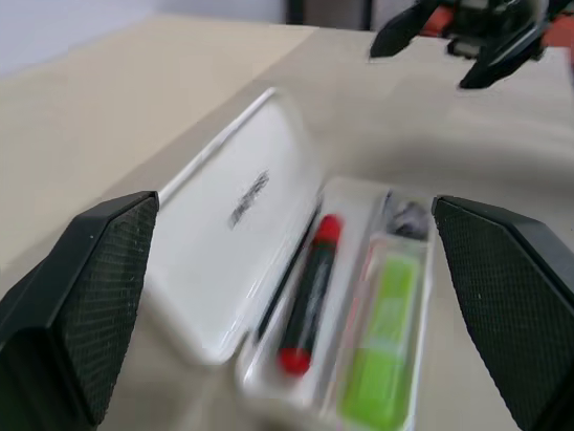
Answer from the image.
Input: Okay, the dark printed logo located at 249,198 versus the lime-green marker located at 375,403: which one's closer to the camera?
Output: the lime-green marker
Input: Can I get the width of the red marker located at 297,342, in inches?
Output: about 0.6 in
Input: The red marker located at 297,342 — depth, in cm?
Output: about 20.9 cm
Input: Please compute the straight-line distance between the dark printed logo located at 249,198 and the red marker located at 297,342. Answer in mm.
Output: about 87 mm
